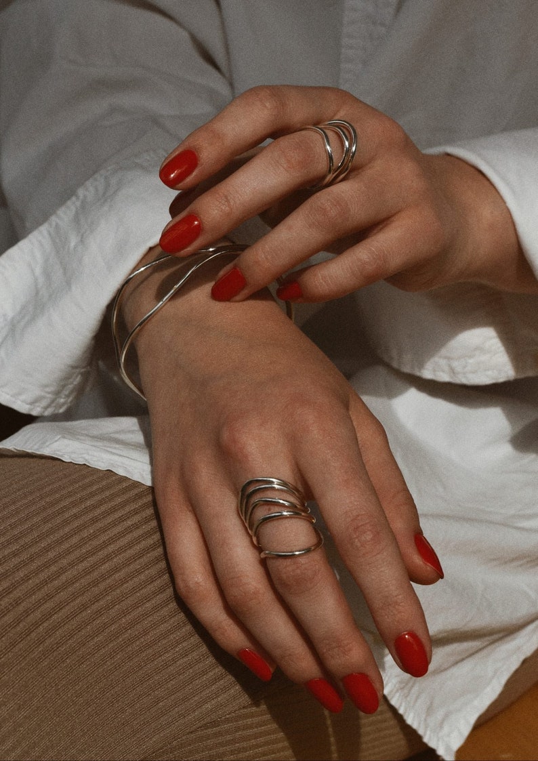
> Please compute the straight-line distance between the silver ring near (284,511) and the spot at (536,352). In centimeters, please.
Approx. 15.6cm.
> Please compute the straight-line distance between the spot at (330,614) and the spot at (132,644). In centimeters, please.
Approx. 6.8cm.
> What's the range from the camera to the silver ring near (284,511)? In centimeters, please.
Approx. 31.5cm.
> Is the distance from the camera to the spot at (132,644) smaller than the distance from the camera to the spot at (486,556)?
Yes.
> the depth at the spot at (330,614)? In centimeters, please.
Approx. 31.6cm.
> How far into the scene is the spot at (536,352), counting from the camera? In centimeters, please.
Approx. 41.8cm.
